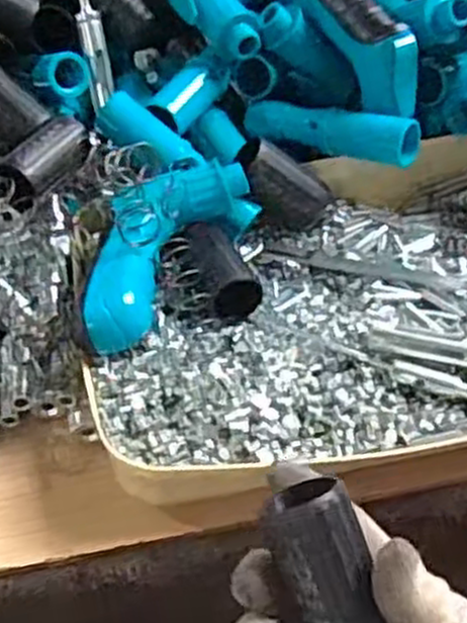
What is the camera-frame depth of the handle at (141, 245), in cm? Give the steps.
Edges: (241, 165), (84, 333)
Real size across the line of sight: about 13.3 cm
Size in pixels = sqrt((241 - 84)^2 + (333 - 165)^2) = 230 px
Focal length: about 790 px
Distance from the camera = focal length * real size / size in pixels = 790 * 13.3 / 230 = 45.7 cm
